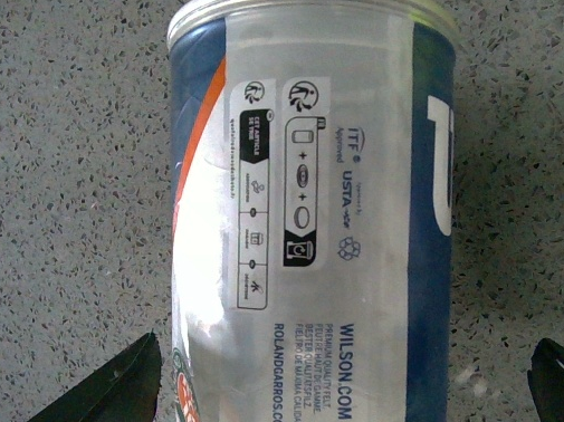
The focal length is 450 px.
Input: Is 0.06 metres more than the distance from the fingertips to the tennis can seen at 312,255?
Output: yes
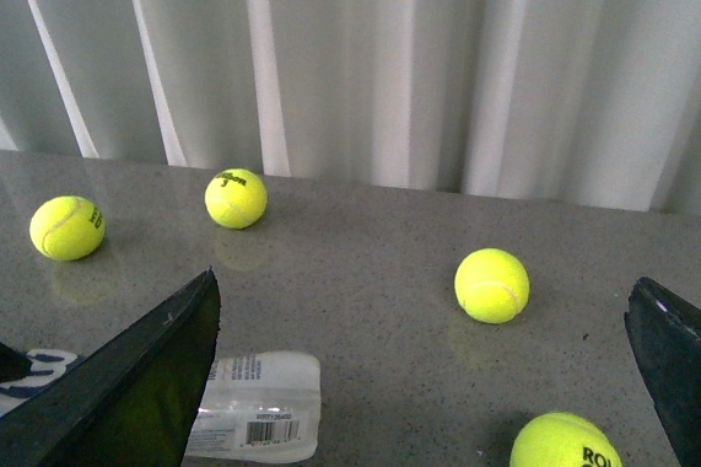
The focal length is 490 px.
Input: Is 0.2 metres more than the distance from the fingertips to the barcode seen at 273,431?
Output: no
